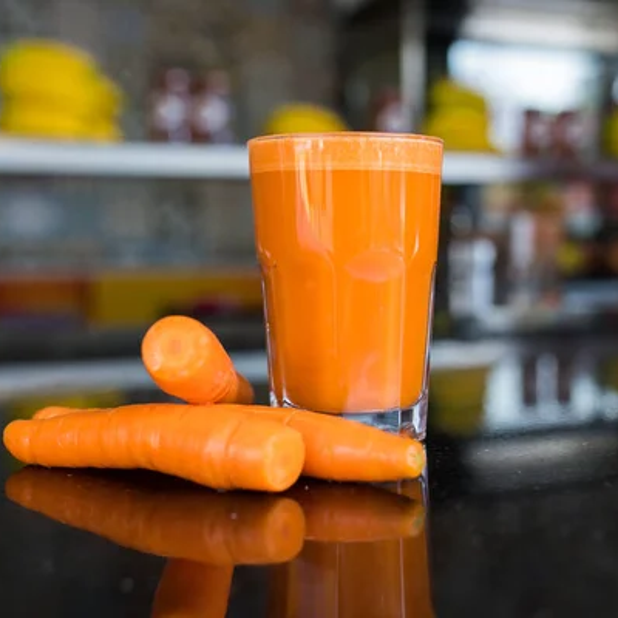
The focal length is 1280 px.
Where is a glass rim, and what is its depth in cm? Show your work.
Position in the image: (345, 136)
Opposite edges: (247, 139), (439, 138)
Size in the image = √((439 - 247)² + (139 - 138)²) = 192 px
True size ≈ 8.2 cm
Depth = focal length × true size / size in the image = 1280 × 8.2 / 192 = 54.7 cm
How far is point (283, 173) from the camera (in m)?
0.56
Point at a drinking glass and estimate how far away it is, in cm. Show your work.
Position in the image: (348, 272)
Opposite edges: (339, 133), (363, 421)
Size in the image = √((363 - 339)² + (421 - 133)²) = 289 px
True size ≈ 12.8 cm
Depth = focal length × true size / size in the image = 1280 × 12.8 / 289 = 56.7 cm
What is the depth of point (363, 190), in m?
0.56
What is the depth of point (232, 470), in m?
0.47
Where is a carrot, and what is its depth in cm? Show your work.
Position in the image: (336, 445)
Opposite edges: (36, 414), (425, 464)
Size in the image = √((425 - 36)² + (464 - 414)²) = 392 px
True size ≈ 15.0 cm
Depth = focal length × true size / size in the image = 1280 × 15.0 / 392 = 49.0 cm
